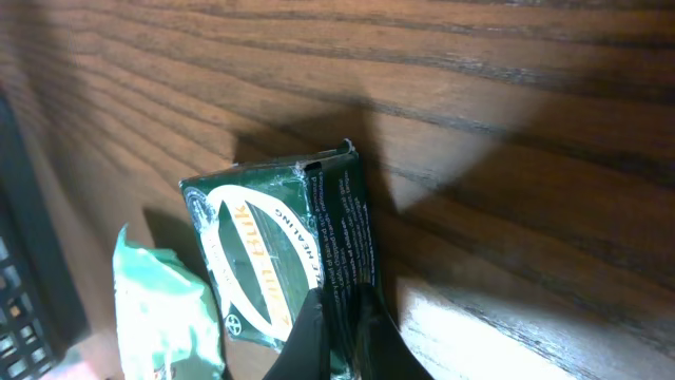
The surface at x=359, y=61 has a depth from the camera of 8.8cm.
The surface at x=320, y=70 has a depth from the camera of 9.7cm.
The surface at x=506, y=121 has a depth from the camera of 7.2cm.
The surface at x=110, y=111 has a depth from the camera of 19.4cm.
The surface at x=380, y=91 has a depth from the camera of 8.7cm.
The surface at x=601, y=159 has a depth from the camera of 6.4cm.
